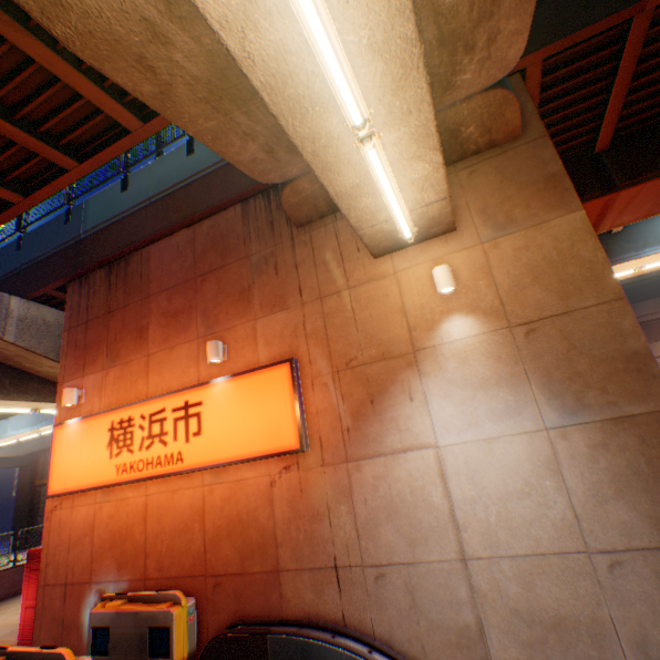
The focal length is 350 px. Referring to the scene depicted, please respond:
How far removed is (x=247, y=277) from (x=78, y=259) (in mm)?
6532

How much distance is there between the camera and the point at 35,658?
464cm

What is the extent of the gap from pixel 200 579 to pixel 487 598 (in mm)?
4833

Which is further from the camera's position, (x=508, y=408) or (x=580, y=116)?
(x=580, y=116)

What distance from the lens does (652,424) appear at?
4402 mm

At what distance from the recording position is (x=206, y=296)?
8096mm

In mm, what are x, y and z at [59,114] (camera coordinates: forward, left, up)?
(6405, 4845, 3863)

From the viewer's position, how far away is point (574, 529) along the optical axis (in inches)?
176

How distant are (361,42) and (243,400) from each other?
5.68 meters

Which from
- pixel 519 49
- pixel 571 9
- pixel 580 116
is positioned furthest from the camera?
pixel 580 116

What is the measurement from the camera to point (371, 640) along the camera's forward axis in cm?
497

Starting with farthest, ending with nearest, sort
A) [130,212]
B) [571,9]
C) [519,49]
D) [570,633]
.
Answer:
[130,212]
[571,9]
[519,49]
[570,633]

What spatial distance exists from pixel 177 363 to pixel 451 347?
19.1ft

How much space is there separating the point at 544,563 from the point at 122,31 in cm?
747

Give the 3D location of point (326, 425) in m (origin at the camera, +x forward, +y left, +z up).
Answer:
(6.18, 0.06, -1.66)

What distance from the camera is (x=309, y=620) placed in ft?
17.6

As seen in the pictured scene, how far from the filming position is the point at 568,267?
522 centimetres

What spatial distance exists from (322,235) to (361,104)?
3713 mm

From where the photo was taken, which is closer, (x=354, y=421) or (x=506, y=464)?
(x=506, y=464)

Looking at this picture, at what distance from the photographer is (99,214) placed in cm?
1080

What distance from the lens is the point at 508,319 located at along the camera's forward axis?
538cm

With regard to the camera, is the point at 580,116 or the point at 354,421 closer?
the point at 354,421

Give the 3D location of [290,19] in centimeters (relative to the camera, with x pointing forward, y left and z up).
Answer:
(278, 31, 245)
